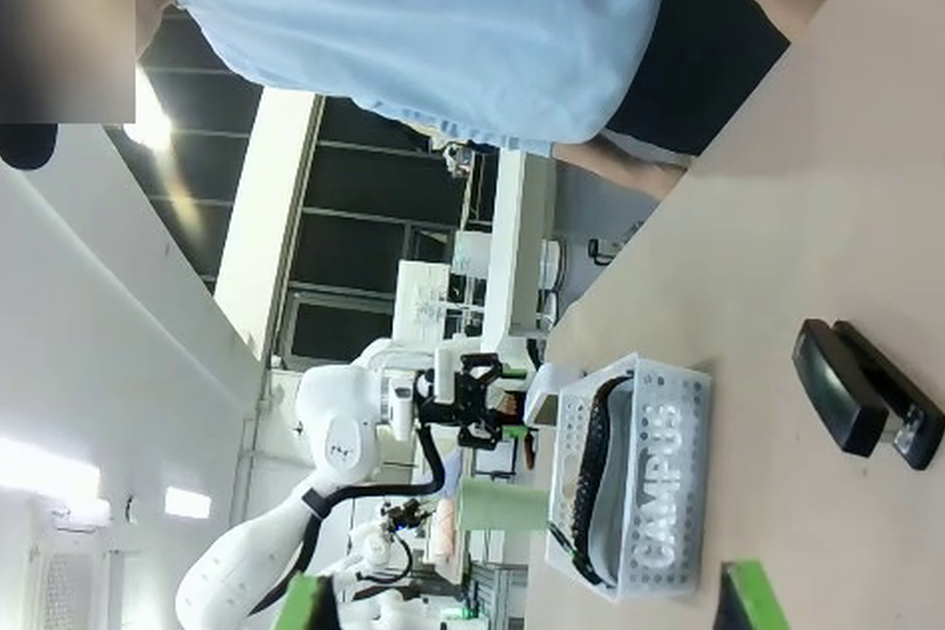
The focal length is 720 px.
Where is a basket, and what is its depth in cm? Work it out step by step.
Location: (668, 557)
Edges: (619, 599), (638, 354)
Size in pixels = √((638 − 619)² + (599 − 354)²) = 246 px
True size ≈ 20.5 cm
Depth = focal length × true size / size in pixels = 720 × 20.5 / 246 = 60.0 cm
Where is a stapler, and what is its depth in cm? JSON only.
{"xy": [868, 391], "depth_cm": 32.3}
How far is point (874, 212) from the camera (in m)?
0.391
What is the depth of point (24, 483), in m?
2.426
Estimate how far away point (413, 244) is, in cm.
605.0
